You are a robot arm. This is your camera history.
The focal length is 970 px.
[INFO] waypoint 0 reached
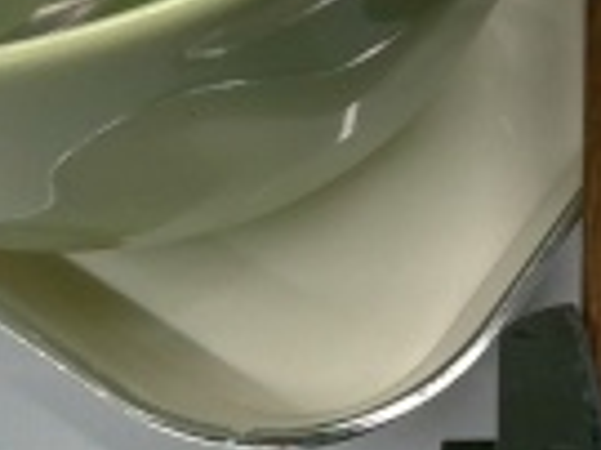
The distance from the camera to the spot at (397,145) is 5.5 inches.
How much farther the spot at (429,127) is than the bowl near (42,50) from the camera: 2.8 inches.
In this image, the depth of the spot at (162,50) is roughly 2.9 inches.
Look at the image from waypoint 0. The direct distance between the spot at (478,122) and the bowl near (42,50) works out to 3.2 inches.
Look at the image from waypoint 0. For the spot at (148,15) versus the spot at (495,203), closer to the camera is the spot at (148,15).
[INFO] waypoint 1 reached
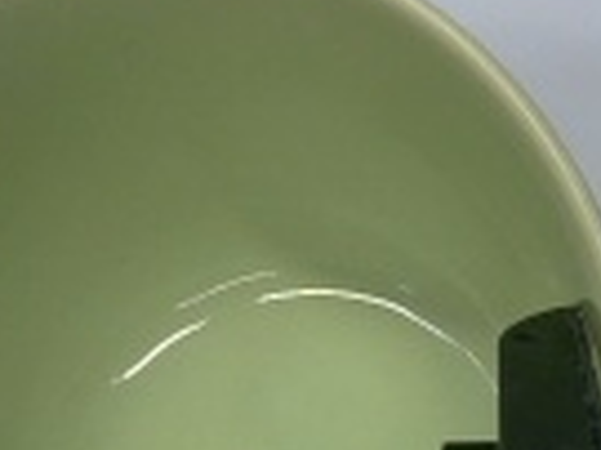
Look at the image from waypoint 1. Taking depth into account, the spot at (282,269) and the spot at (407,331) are 0.7 inches apart.
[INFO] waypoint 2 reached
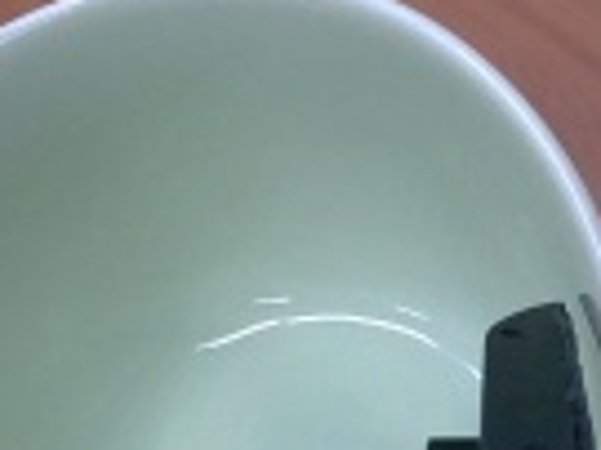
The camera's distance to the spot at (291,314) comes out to 5.8 inches.
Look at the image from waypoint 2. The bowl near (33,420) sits 5.7 inches from the camera.
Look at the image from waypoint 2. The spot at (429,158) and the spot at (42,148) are 1.8 inches apart.
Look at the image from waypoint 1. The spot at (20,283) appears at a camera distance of 5.1 inches.
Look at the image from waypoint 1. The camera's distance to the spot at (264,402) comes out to 5.4 inches.
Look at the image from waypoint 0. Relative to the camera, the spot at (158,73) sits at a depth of 3.0 inches.
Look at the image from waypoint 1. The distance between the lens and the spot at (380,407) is 5.2 inches.
